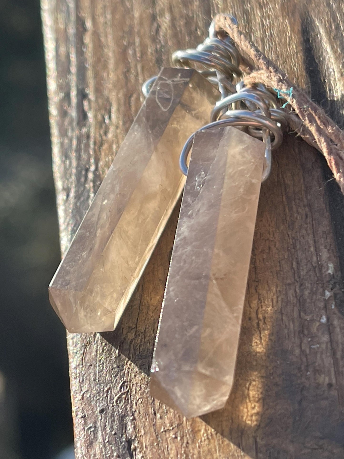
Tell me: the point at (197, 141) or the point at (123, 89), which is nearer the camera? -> The point at (197, 141)
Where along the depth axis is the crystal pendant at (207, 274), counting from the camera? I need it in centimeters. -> 7.4 cm
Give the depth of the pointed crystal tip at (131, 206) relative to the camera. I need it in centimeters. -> 8.3 cm
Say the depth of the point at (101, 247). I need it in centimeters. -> 8.1 cm
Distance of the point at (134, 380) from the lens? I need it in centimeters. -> 8.0 cm
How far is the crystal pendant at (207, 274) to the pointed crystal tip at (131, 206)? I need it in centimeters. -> 1.5 cm
